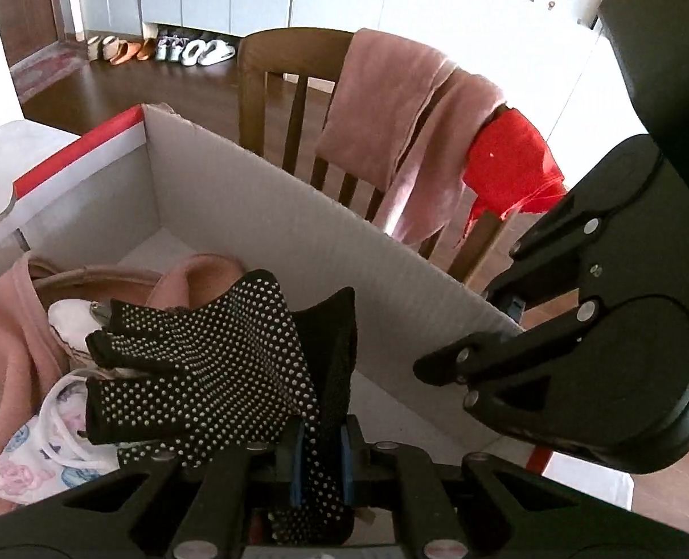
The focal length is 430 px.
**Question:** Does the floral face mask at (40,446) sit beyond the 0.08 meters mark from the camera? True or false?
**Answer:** True.

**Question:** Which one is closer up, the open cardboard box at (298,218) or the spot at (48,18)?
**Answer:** Going with the open cardboard box at (298,218).

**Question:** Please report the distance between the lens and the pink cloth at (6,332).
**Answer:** Approximately 0.159 meters.

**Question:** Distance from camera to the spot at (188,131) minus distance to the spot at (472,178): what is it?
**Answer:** Just about -0.272 meters.

